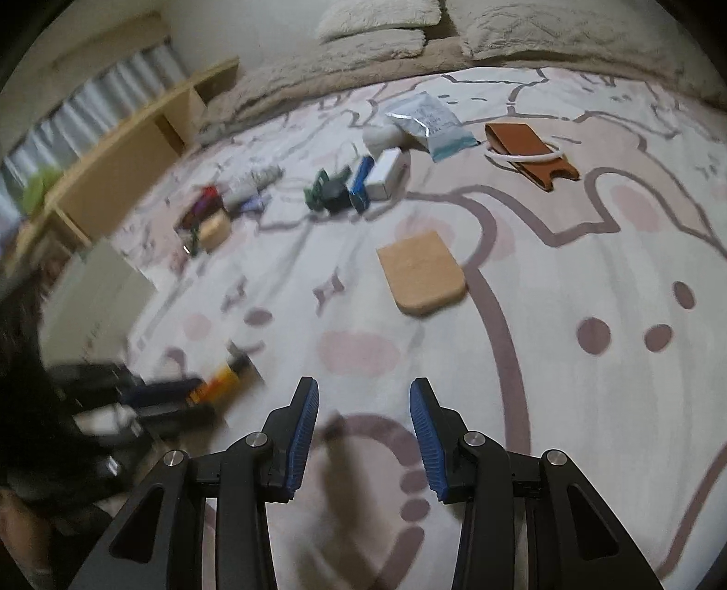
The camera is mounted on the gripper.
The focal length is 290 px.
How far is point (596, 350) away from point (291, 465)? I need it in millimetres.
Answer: 137 mm
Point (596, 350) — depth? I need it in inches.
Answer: 3.9 in
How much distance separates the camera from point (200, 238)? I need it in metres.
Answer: 0.309 m
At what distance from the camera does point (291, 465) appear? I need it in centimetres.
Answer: 6.8 cm
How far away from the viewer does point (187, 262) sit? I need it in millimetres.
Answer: 334 mm
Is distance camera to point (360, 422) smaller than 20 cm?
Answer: yes
